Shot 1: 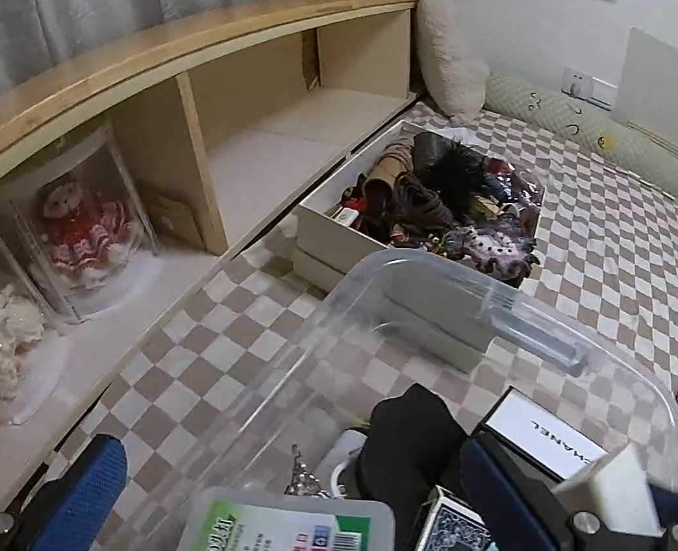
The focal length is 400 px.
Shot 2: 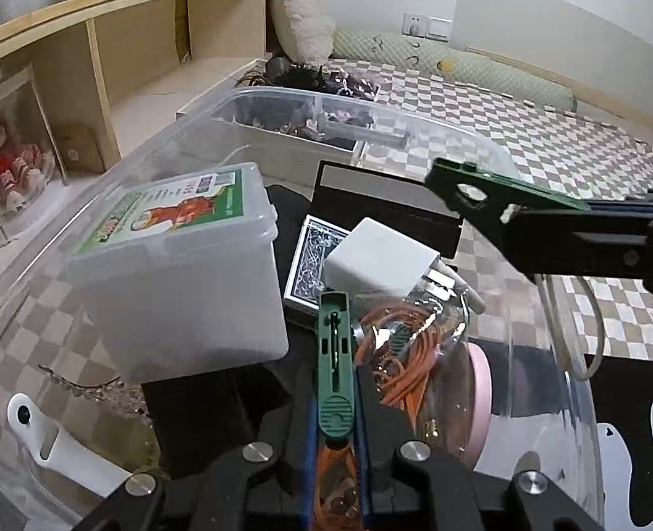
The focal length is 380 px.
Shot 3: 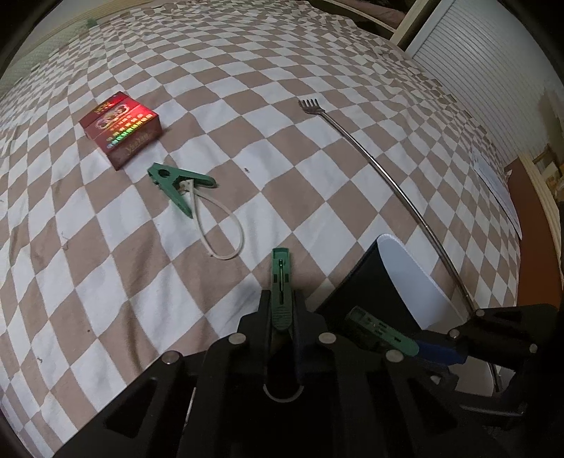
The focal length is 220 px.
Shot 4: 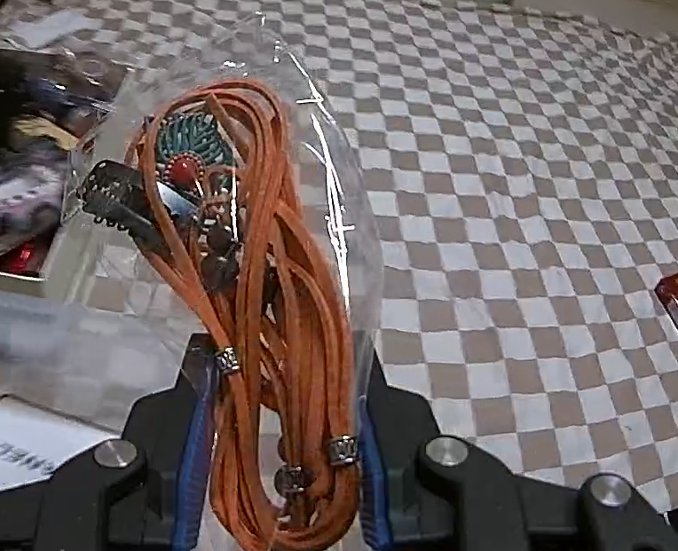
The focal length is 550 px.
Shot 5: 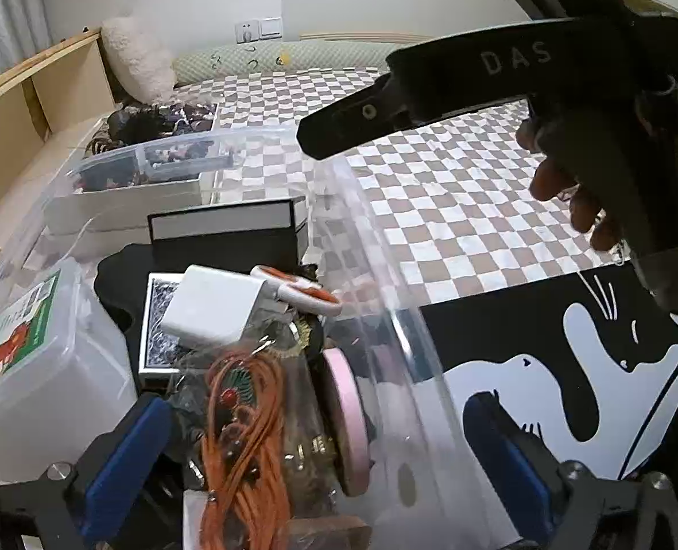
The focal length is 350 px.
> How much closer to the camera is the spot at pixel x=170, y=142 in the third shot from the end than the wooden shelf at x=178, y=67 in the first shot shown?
14 cm
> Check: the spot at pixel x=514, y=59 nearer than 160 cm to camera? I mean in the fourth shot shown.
Yes
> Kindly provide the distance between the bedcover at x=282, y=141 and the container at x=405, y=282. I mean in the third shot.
15 cm
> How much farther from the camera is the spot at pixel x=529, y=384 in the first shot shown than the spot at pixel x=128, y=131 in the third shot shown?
29 cm
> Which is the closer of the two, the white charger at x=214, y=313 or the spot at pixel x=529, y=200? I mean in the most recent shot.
The white charger at x=214, y=313
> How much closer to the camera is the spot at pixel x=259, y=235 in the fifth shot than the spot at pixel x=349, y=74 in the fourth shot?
53 cm
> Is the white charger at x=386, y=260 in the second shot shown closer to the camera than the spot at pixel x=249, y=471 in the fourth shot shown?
No
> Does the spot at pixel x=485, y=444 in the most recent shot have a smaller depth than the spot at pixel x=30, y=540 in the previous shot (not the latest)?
No
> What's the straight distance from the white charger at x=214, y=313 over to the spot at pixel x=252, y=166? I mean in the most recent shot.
18 cm
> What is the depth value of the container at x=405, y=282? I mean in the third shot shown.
15 cm
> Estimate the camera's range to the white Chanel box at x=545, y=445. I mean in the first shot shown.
22 cm
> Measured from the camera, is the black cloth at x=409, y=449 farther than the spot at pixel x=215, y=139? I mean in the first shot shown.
No
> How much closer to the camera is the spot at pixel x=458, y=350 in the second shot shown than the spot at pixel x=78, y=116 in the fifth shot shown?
58 cm
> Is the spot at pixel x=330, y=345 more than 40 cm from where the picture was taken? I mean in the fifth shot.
No
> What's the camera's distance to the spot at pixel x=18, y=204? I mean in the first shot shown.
28 cm
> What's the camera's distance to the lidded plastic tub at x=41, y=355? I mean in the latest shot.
9 cm
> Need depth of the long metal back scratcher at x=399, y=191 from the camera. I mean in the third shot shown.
18 cm
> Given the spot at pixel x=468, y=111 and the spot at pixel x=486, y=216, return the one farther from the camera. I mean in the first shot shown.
The spot at pixel x=468, y=111
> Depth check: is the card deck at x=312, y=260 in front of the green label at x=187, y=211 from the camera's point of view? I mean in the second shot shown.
No
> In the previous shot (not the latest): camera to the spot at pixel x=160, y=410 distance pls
9 cm
